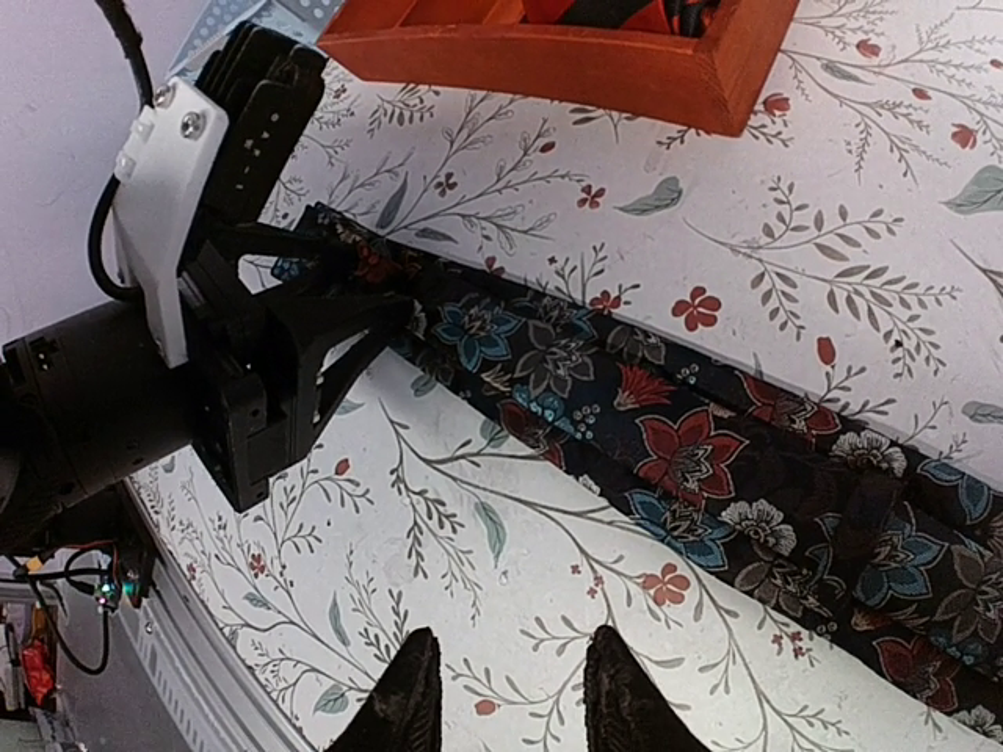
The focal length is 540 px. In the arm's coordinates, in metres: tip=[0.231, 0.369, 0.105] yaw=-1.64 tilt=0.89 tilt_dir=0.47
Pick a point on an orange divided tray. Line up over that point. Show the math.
Orange divided tray: at (701, 82)
Spot straight below the gripper: (654, 589)
Gap right in the picture ≈ 0.049 m
Gap up in the picture ≈ 0.165 m
Picture right, in the arm's axes = (cos(yaw), sin(yaw)) = (cos(-1.64), sin(-1.64)) = (-0.069, -0.998)
Picture up, in the arm's axes = (-sin(yaw), cos(yaw)) = (0.998, -0.069)
Move = gap right × picture right + gap up × picture up = 0.049 × (-0.069, -0.998) + 0.165 × (0.998, -0.069) = (0.161, -0.060) m
New position = tip + move = (0.231, 0.369) + (0.161, -0.060) = (0.392, 0.309) m
Distance to move = √(0.161² + (-0.060)²) = 0.172 m
Already lined up (within 0.02 m)? 0.172 ≥ 0.02, so no
